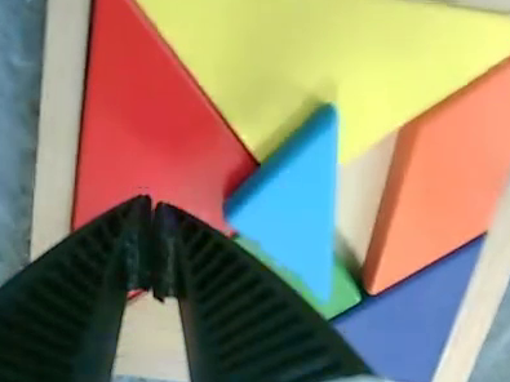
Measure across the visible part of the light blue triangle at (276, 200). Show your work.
True size ≈ 2.5 cm
Edges: (228, 198), (337, 204)
Size in pixels = √((337 - 228)² + (204 - 198)²) = 109 px
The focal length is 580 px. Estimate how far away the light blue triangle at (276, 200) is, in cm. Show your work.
Depth = focal length × true size / size in pixels = 580 × 2.5 / 109 = 13.3 cm
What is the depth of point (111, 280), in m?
0.100
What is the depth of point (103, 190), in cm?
13.8
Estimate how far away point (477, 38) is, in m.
0.126
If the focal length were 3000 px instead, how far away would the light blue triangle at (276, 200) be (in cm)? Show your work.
Depth = focal length × true size / size in pixels = 3000 × 2.5 / 109 = 68.8 cm
